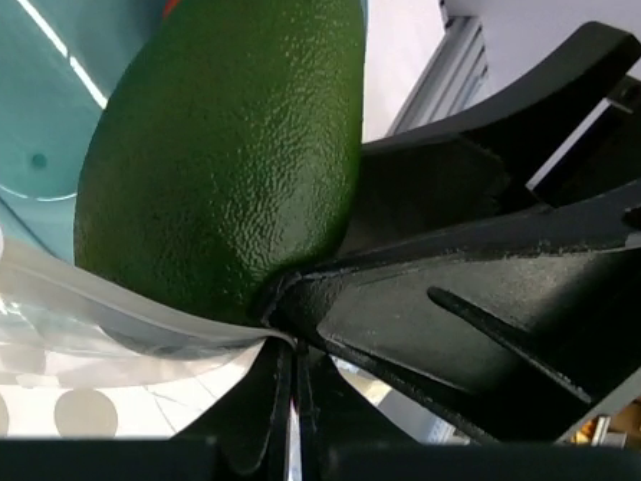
- Distance from camera to point (201, 145): does it exceed 0.05 meters? Reply YES or NO.
- YES.
- Depth estimate for point (28, 25), please. (in metres) No need to be exact.
- The depth is 0.26 meters.
- Let me know the depth of point (561, 292). (in metres) No need to be exact.
- Around 0.13 meters.
- Seen from the camera, which is farther off, point (177, 230) or point (55, 63)?
- Point (55, 63) is the farther one.
- Camera-to-point (493, 253) range? (in metres) No need to be exact.
- About 0.12 meters.
- Please determine how far apart point (561, 292) and point (634, 236) are. (in metres) No need to be exact.
- Estimated: 0.02 meters.
- please estimate depth for point (634, 236)
(in metres) No need to be exact.
- The depth is 0.12 meters.
